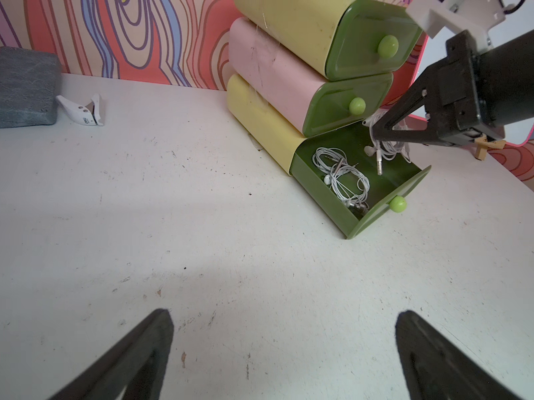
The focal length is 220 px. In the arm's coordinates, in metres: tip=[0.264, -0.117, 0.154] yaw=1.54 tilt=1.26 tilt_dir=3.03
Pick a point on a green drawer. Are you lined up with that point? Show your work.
Green drawer: at (302, 171)
Going straight down, the gripper lands at: (251, 379)
Offset right in the picture ≈ 0.044 m
Offset up in the picture ≈ 0.225 m
Picture right, in the arm's axes = (cos(yaw), sin(yaw)) = (cos(1.54), sin(1.54)) = (0.031, 1.000)
Picture up, in the arm's axes = (-sin(yaw), cos(yaw)) = (-1.000, 0.031)
Move = offset right * picture right + offset up * picture up = 0.044 * (0.031, 1.000) + 0.225 * (-1.000, 0.031) = (-0.224, 0.051) m
Target = tip + move = (0.264, -0.117) + (-0.224, 0.051) = (0.040, -0.066) m
Length of the move = sqrt((-0.224)^2 + 0.051^2) = 0.230 m
Lined up (within 0.02 m)? 0.230 >= 0.02, so no
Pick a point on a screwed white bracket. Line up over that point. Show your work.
Screwed white bracket: at (84, 114)
Going straight down, the gripper lands at: (251, 379)
Offset right in the picture ≈ -0.275 m
Offset up in the picture ≈ 0.276 m
Picture right, in the arm's axes = (cos(yaw), sin(yaw)) = (cos(1.54), sin(1.54)) = (0.031, 1.000)
Picture up, in the arm's axes = (-sin(yaw), cos(yaw)) = (-1.000, 0.031)
Move = offset right * picture right + offset up * picture up = -0.275 * (0.031, 1.000) + 0.276 * (-1.000, 0.031) = (-0.285, -0.266) m
Target = tip + move = (0.264, -0.117) + (-0.285, -0.266) = (-0.021, -0.383) m
Length of the move = sqrt((-0.285)^2 + (-0.266)^2) = 0.390 m
Lined up already (within 0.02 m)? 0.390 >= 0.02, so no
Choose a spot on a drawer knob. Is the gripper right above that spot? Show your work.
Drawer knob: at (389, 45)
Going straight down, the gripper lands at: (251, 379)
Offset right in the picture ≈ 0.109 m
Offset up in the picture ≈ 0.273 m
Picture right, in the arm's axes = (cos(yaw), sin(yaw)) = (cos(1.54), sin(1.54)) = (0.031, 1.000)
Picture up, in the arm's axes = (-sin(yaw), cos(yaw)) = (-1.000, 0.031)
Move = offset right * picture right + offset up * picture up = 0.109 * (0.031, 1.000) + 0.273 * (-1.000, 0.031) = (-0.270, 0.117) m
Target = tip + move = (0.264, -0.117) + (-0.270, 0.117) = (-0.006, 0.000) m
Length of the move = sqrt((-0.270)^2 + 0.117^2) = 0.294 m
Lined up (within 0.02 m)? 0.294 >= 0.02, so no
